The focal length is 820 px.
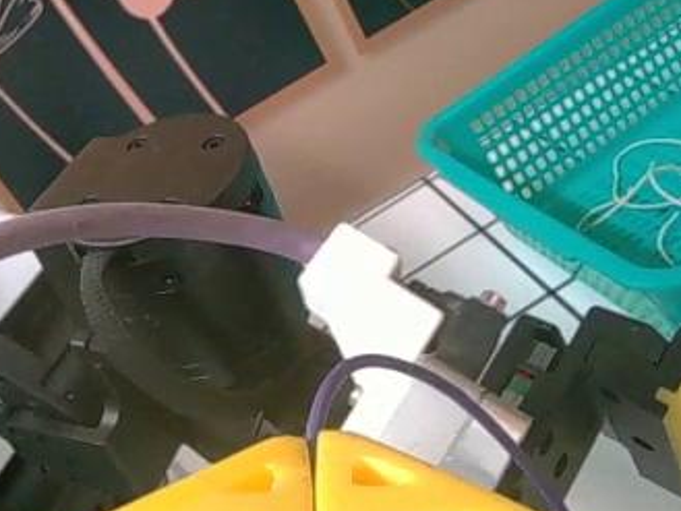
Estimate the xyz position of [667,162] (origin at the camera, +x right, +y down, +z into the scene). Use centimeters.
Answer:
(24.1, -7.0, 61.1)

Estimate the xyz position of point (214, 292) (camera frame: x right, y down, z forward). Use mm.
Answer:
(-33, 9, 213)

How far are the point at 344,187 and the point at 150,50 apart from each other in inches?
9.30

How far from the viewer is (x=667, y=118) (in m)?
0.646

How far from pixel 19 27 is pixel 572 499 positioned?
539 mm

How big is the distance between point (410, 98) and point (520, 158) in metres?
0.201

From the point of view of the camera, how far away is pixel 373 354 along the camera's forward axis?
6.15 inches

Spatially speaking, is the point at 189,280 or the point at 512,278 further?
the point at 512,278

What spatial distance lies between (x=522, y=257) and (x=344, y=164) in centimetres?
25.1

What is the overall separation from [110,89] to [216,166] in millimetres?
525

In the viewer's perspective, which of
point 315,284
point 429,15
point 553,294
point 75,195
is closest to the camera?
point 315,284

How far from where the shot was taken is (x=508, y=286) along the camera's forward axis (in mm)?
595

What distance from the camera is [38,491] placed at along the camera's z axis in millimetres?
433

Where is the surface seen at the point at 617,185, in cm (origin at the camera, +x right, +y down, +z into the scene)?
(20.6, -5.3, 61.8)

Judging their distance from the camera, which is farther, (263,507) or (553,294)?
(553,294)

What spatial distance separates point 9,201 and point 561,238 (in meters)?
0.495

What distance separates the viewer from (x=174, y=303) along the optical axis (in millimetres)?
213

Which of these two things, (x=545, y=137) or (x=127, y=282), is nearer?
(x=127, y=282)

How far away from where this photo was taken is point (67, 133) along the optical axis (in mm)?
704

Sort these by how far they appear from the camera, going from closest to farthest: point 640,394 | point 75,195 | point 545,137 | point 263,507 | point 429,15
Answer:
point 263,507, point 640,394, point 75,195, point 545,137, point 429,15

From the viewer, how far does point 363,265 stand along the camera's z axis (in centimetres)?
16.9

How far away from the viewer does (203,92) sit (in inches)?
28.63

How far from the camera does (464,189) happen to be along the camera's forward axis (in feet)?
1.729
